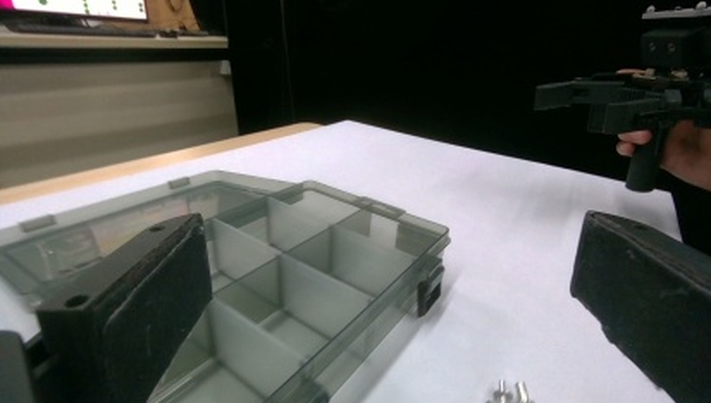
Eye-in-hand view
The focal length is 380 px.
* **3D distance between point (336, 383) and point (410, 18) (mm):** 1003
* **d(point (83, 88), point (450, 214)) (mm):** 1412
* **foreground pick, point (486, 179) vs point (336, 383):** point (336, 383)
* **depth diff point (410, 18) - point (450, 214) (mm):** 614
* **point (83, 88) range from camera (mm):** 1260
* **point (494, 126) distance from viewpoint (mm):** 893
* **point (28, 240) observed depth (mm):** 269
